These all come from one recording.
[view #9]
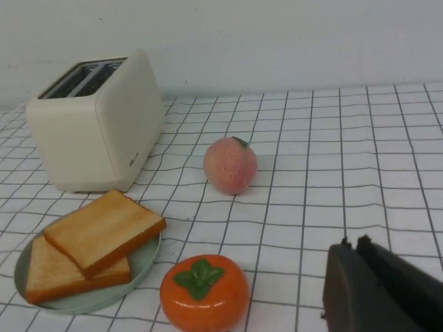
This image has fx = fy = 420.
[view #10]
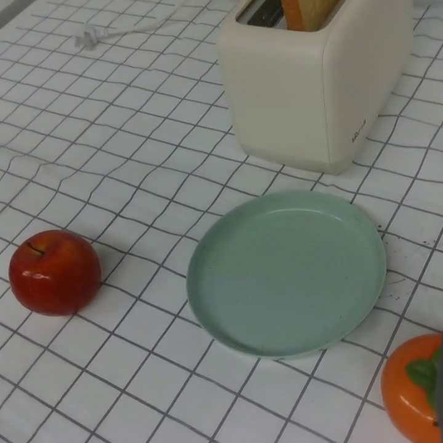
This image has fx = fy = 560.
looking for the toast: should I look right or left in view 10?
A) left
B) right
B
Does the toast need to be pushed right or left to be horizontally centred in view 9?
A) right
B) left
A
